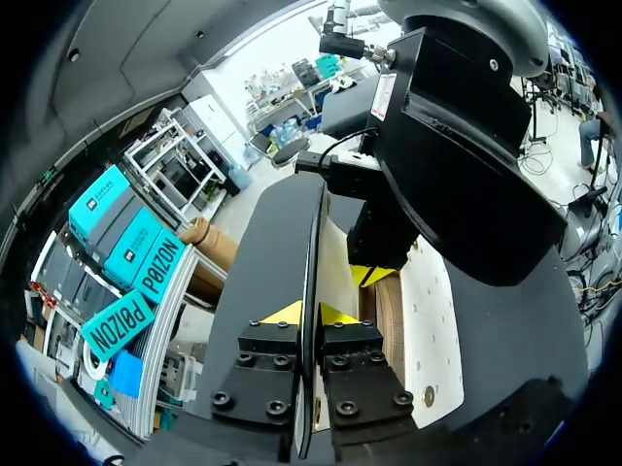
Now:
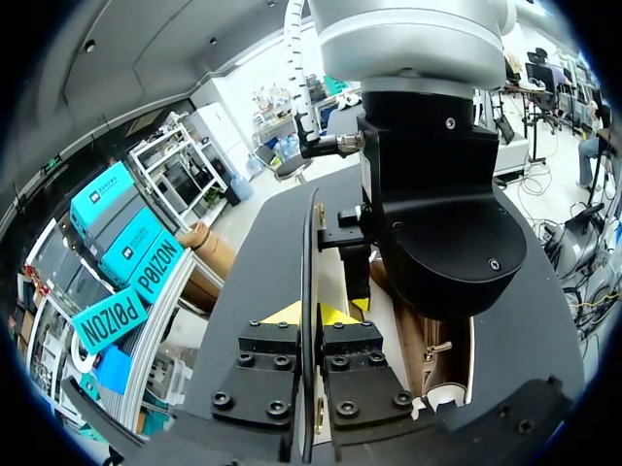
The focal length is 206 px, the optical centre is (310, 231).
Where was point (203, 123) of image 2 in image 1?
[197, 117]
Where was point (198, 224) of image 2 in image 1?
[198, 219]
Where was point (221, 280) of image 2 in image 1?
[224, 272]
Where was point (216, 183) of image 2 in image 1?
[214, 174]
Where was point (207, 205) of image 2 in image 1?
[207, 197]
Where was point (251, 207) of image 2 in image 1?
[250, 196]
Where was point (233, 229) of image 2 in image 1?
[234, 220]
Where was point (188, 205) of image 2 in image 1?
[187, 199]
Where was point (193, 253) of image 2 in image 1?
[195, 249]
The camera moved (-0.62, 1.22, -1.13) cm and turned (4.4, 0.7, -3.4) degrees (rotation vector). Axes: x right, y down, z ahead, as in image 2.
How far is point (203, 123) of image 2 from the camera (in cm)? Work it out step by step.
Match in image 1: (197, 117)
Lens distortion: too large to triangulate
Depth by eye ≈ 325.5 cm
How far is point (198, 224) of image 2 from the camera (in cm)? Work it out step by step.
Match in image 1: (198, 219)
Lens distortion: too large to triangulate
Depth by eye ≈ 94.6 cm
